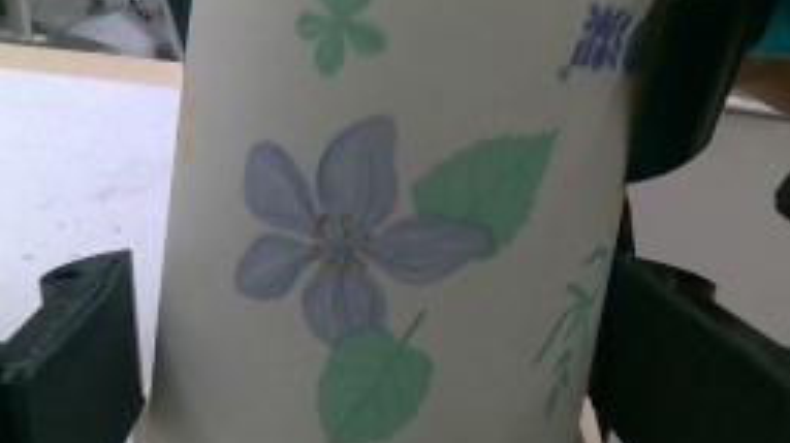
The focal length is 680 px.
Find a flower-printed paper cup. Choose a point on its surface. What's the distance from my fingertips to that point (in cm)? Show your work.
Where the fingertips would meet: at (364, 332), depth ≈ 11.4 cm
Flower-printed paper cup: at (395, 209), depth ≈ 6.5 cm
Forward = object depth - fingertip depth = 6.5 - 11.4 = -4.9 cm
Right of the fingertips ≈ -0.1 cm
Down from the fingertips ≈ -1.5 cm
Distance = sqrt(forward^2 + right^2 + down^2) = sqrt((-4.9)^2 + (-0.1)^2 + (-1.5)^2) = 5.1 cm
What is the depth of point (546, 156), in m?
0.064
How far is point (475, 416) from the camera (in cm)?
7.2
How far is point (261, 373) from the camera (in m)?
0.073
